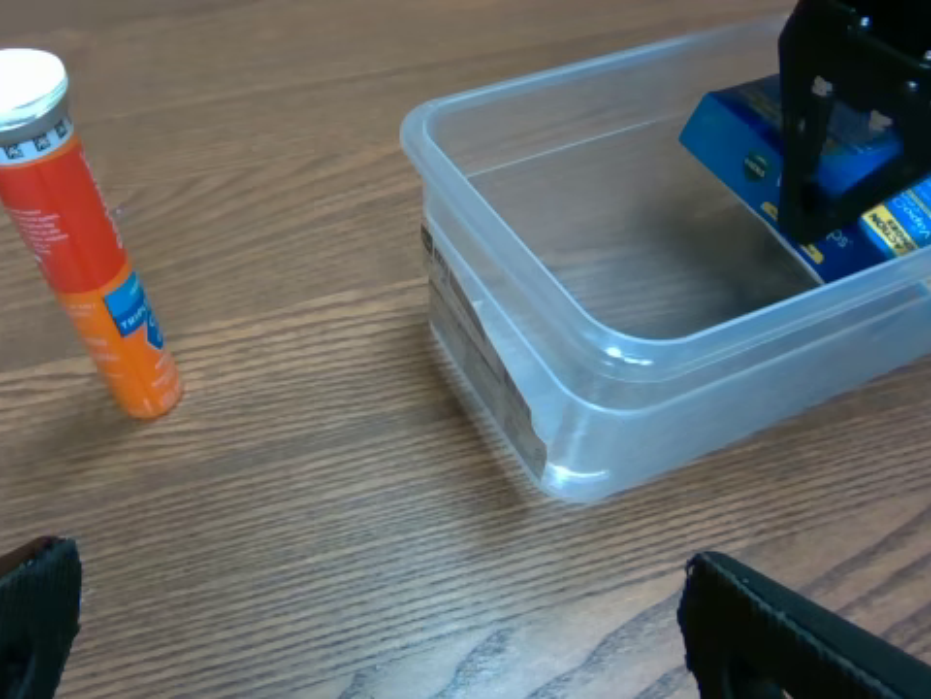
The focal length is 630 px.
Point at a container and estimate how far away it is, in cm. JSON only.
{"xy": [679, 352], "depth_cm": 16.2}
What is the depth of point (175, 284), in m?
0.311
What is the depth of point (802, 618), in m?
0.071
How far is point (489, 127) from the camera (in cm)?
24.5
